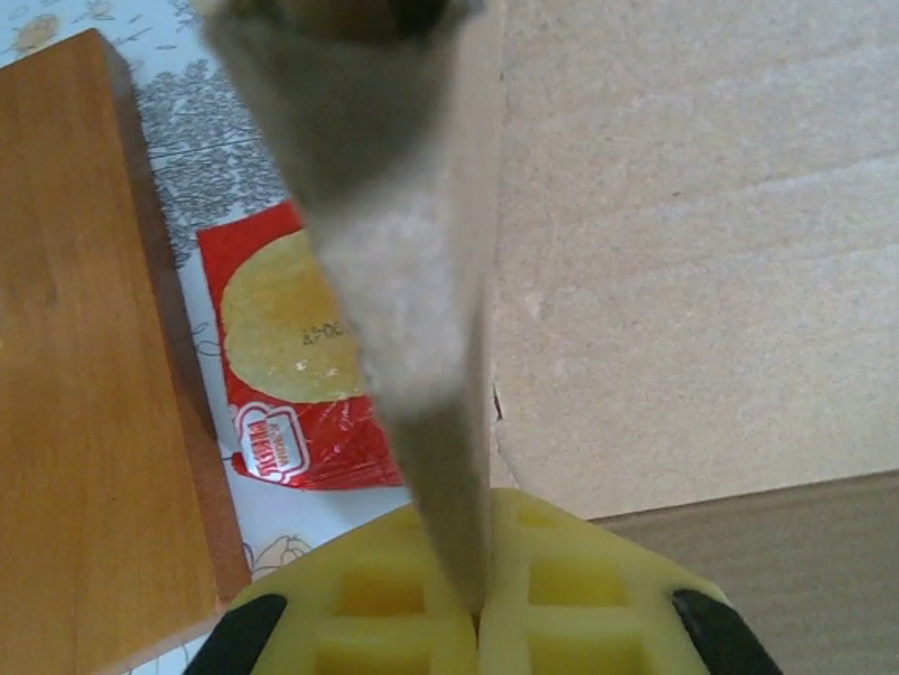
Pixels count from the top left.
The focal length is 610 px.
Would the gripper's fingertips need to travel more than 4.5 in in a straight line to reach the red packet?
no
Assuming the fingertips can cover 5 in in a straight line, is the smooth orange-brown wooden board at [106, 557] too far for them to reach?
no
